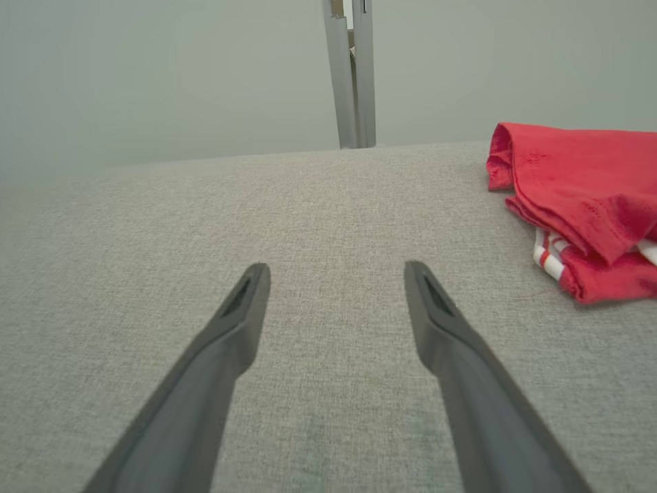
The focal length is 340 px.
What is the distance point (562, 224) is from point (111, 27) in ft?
2.546

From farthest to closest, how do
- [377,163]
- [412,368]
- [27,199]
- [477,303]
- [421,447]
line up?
[27,199] → [377,163] → [477,303] → [412,368] → [421,447]

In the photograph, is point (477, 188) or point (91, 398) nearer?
point (91, 398)

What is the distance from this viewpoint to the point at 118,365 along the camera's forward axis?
18.5cm

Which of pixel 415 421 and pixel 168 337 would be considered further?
pixel 168 337

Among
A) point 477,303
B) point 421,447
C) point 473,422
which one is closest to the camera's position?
point 473,422

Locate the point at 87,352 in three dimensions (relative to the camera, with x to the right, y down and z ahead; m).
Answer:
(-0.142, 0.063, 0.194)

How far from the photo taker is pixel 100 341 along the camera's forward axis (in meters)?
0.199

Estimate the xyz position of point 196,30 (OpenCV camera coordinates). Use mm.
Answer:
(-236, -386, 589)

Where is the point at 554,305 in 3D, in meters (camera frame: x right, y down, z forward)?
(0.122, 0.032, 0.183)

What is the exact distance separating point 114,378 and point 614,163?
0.355 m

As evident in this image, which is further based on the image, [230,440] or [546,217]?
[546,217]

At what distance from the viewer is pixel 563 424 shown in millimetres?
139

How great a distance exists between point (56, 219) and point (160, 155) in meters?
0.481

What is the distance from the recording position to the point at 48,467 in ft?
0.492

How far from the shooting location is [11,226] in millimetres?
331

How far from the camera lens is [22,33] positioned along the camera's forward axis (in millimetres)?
614

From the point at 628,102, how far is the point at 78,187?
2.844 feet

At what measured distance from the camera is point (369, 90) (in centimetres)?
62.6

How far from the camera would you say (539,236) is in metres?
0.219

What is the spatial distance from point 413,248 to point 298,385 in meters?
0.118

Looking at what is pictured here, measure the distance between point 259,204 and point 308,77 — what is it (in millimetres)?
427

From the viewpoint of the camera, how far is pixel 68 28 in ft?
1.982
